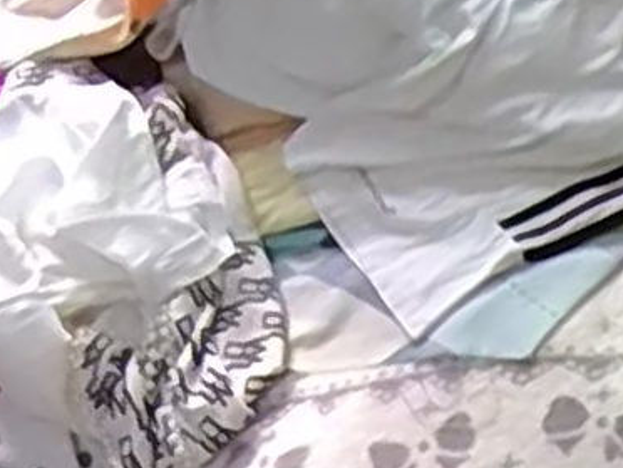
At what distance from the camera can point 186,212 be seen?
2.700 feet

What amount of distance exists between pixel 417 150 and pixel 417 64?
0.057 m

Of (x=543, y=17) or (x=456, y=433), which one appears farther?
(x=543, y=17)

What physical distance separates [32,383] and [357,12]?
13.16 inches

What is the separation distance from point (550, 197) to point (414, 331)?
0.128 metres

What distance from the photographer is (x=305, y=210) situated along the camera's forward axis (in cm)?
84.9

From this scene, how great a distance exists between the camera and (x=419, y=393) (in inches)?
29.16

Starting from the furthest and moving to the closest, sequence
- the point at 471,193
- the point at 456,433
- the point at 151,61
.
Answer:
the point at 151,61 → the point at 471,193 → the point at 456,433

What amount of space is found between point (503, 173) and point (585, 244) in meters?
0.073

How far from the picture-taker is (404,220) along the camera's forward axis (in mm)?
815

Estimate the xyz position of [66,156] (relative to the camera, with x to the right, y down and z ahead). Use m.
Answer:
(-0.169, -0.053, 0.841)

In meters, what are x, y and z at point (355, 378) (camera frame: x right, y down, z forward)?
(0.029, 0.094, 0.769)

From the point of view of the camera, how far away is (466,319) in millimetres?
751

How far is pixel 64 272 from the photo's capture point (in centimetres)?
81.6

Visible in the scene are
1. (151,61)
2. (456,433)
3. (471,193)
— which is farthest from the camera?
(151,61)

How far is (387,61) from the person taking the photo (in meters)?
0.808

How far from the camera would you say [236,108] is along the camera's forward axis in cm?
89.2

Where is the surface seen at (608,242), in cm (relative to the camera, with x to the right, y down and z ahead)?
(19.5, 0.5, 76.8)

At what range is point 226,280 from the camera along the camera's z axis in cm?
82.3

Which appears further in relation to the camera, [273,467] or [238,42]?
[238,42]

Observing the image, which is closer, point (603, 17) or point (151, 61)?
point (603, 17)

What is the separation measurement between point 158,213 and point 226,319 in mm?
88

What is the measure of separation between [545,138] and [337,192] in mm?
151
